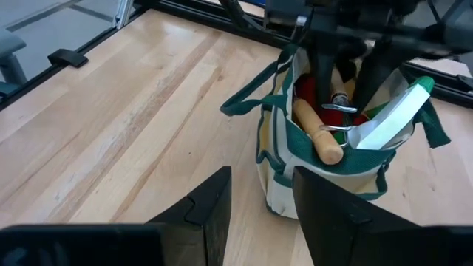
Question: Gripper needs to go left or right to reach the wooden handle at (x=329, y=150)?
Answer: right

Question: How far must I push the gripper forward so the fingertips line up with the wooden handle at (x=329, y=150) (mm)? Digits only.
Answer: 55

